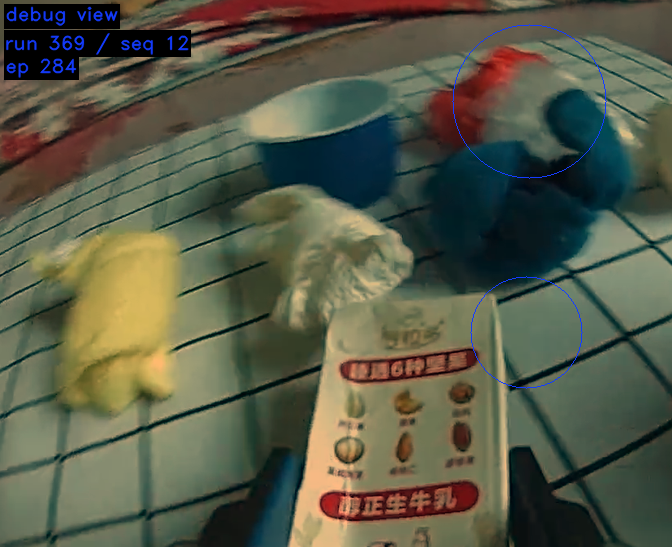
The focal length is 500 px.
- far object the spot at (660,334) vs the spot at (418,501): the spot at (660,334)
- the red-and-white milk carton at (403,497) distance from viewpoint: 0.101 m
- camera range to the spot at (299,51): 0.462 m
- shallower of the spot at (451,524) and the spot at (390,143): the spot at (451,524)
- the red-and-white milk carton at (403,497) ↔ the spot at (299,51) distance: 0.454 m
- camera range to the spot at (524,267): 0.180 m
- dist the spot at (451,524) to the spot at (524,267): 0.114 m
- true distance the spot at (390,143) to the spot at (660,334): 0.156 m
